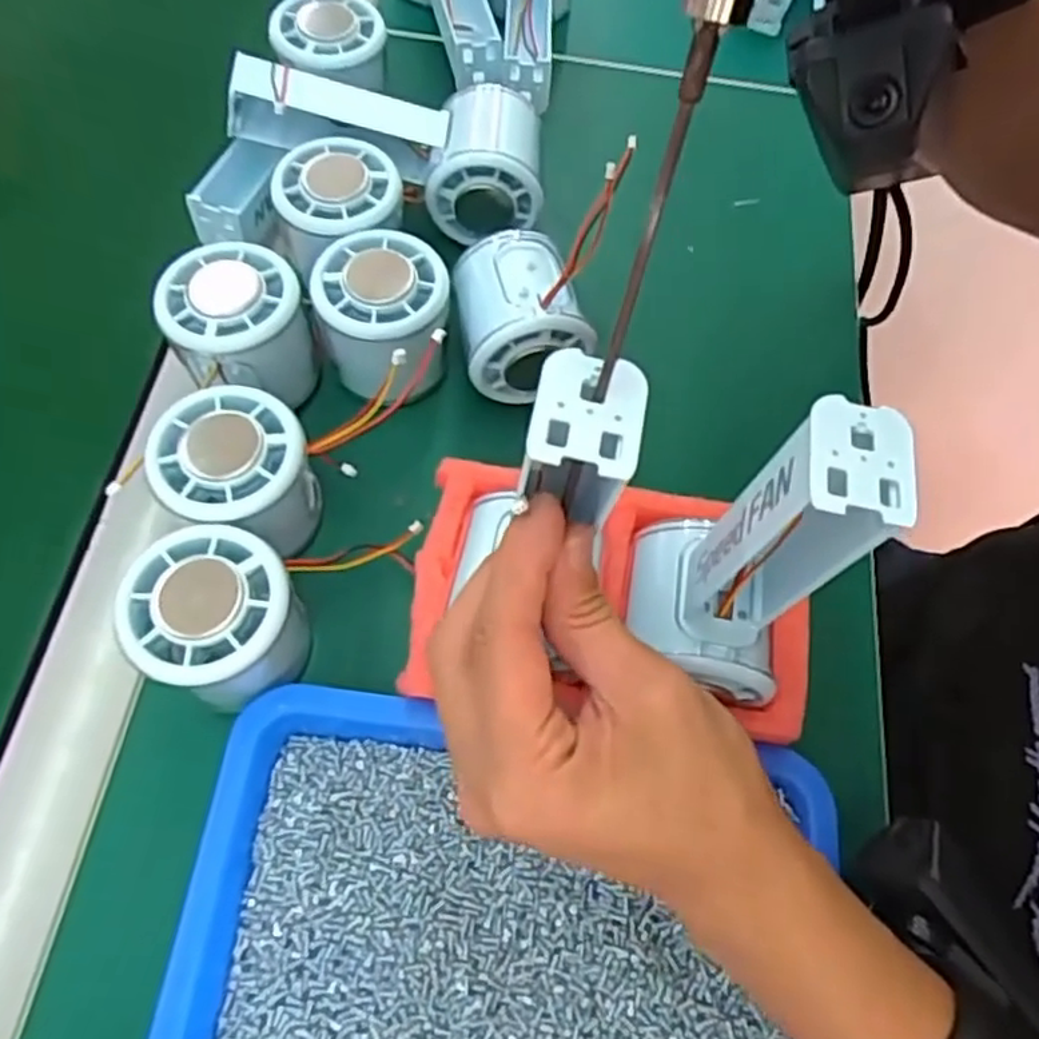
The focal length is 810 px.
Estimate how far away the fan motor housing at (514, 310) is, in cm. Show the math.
Endpoints: (465, 251), (533, 401)
True span ≈ 7.4 cm
Span in pixels = √((533 − 465)² + (401 − 251)²) = 165 px
Distance from the camera = focal length × true span / span in pixels = 810 × 7.4 / 165 = 36.3 cm
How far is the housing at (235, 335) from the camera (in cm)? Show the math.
Endpoints: (235, 242), (235, 385)
True span ≈ 6.2 cm
Span in pixels = 385 − 242 = 143 px
Distance from the camera = focal length × true span / span in pixels = 810 × 6.2 / 143 = 35.1 cm
